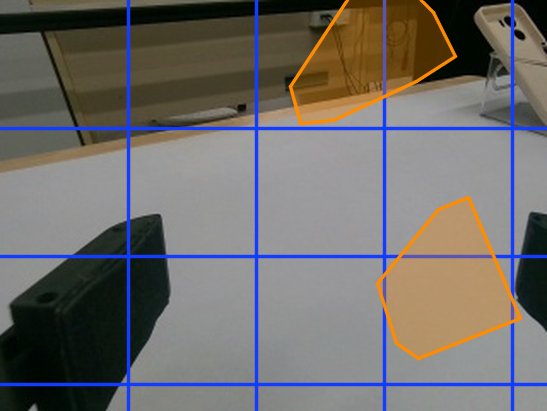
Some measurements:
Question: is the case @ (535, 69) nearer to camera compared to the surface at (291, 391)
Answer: No

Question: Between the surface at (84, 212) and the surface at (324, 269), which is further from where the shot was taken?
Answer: The surface at (84, 212)

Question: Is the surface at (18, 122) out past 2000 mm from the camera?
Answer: No

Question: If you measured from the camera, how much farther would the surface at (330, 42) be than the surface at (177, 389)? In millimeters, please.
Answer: 1391 mm

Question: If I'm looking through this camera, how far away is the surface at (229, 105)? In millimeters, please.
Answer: 1530 mm

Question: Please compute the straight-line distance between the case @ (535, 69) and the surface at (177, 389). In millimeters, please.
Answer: 450 mm

